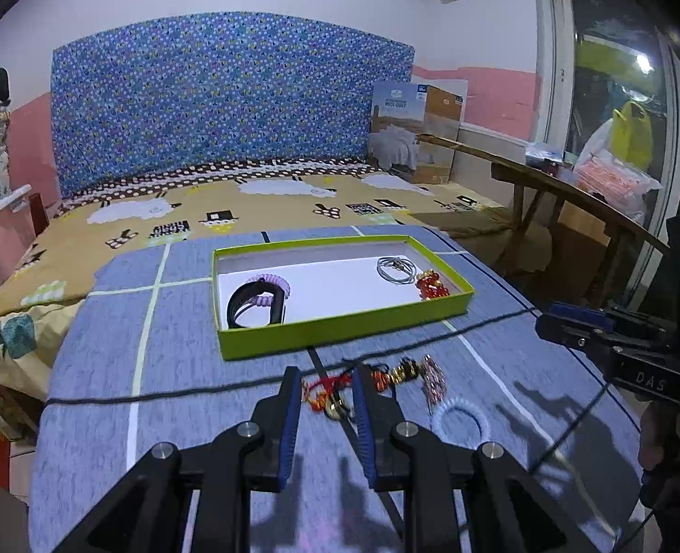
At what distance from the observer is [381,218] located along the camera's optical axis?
78.1 cm

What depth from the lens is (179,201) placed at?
0.79 m

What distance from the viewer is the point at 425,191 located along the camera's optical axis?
1210mm

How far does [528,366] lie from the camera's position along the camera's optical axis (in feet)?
0.81

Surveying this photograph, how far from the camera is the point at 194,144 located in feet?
3.64

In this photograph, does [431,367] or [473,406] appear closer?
[473,406]

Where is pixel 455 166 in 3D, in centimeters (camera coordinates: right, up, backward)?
(64.2, 61.6, -141.3)

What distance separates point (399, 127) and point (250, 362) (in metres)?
1.38

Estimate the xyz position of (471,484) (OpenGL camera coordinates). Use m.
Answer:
(0.038, -0.057, -0.058)

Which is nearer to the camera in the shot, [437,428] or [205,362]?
[437,428]

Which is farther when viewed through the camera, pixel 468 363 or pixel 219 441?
pixel 468 363

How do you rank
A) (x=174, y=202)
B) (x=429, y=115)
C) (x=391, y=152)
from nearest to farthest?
(x=174, y=202) < (x=429, y=115) < (x=391, y=152)

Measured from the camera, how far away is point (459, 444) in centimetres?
17.2

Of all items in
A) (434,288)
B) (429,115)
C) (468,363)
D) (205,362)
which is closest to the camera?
(205,362)

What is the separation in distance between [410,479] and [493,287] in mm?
389

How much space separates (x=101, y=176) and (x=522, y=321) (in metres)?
1.57

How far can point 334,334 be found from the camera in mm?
249

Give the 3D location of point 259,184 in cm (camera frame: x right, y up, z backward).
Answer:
(-29.6, 34.8, -100.4)

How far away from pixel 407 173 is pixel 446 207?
412mm

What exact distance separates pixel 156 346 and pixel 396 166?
54.86 inches

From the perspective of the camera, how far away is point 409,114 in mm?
1189

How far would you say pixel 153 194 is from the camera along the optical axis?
85.4 centimetres

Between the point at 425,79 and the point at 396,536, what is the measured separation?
199.0 cm
